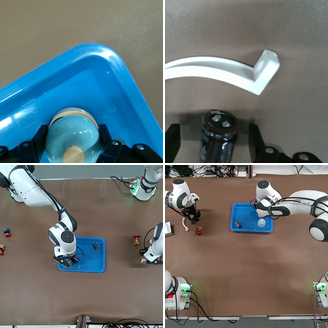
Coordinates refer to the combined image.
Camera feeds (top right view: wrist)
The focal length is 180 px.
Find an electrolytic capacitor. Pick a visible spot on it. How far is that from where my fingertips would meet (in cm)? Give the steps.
Where the fingertips would meet: at (213, 139), depth ≈ 16.4 cm
Electrolytic capacitor: at (217, 145), depth ≈ 12.8 cm
Forward = object depth - fingertip depth = 12.8 - 16.4 = -3.6 cm
Right of the fingertips ≈ 0.5 cm
Down from the fingertips ≈ -0.9 cm
Distance = √(forward² + right² + down²) = √((-3.6)² + 0.5² + (-0.9)²) = 3.7 cm
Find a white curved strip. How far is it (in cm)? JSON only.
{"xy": [191, 71], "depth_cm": 11.7}
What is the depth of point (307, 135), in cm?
15.3
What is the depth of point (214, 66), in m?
0.120
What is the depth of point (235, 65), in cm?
13.1
